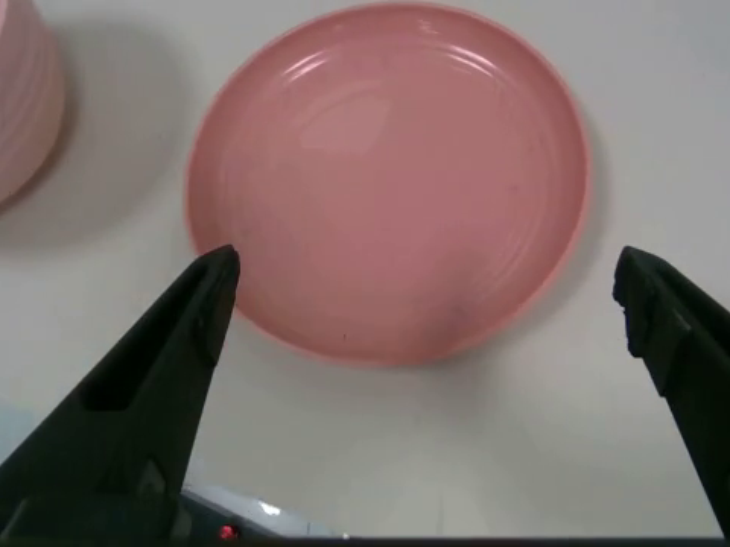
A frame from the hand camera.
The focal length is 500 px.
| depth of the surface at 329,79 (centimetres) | 25 |
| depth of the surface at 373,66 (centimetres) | 24 |
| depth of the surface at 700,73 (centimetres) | 22 |
